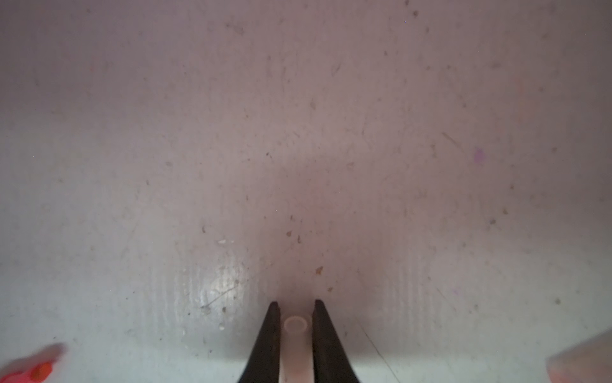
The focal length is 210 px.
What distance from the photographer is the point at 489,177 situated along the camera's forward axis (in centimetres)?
8.8

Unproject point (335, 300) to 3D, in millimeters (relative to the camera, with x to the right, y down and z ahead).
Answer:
(19, 47, 97)

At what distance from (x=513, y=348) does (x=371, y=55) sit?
134 millimetres

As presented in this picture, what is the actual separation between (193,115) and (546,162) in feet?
0.475

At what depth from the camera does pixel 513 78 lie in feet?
0.275

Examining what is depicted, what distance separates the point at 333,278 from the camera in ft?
0.314

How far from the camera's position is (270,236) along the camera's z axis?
94 millimetres

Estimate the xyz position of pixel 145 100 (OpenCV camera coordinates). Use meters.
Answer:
(-0.061, -0.035, 0.089)

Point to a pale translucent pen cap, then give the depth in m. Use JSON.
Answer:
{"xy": [295, 334], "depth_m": 0.096}

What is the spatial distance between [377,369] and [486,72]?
12.7cm

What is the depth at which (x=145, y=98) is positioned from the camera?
3.50 inches

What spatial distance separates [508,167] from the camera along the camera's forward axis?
8.7cm

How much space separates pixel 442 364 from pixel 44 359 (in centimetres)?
18.9

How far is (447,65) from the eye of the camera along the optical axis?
0.084m

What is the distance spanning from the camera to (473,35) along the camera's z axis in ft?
0.272
